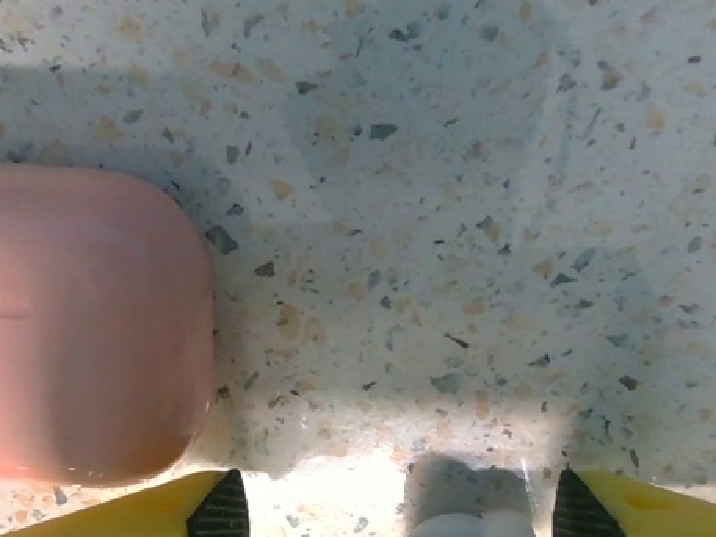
[request] The pink case at (49,290) would vanish from the frame earliest under a pan in which direction, right or left?
Options: left | right
[reply] right
[request] Sharing only one half of the picture, right or left, which half would mostly leave out the pink case at (49,290)?
Options: left | right
[reply] right
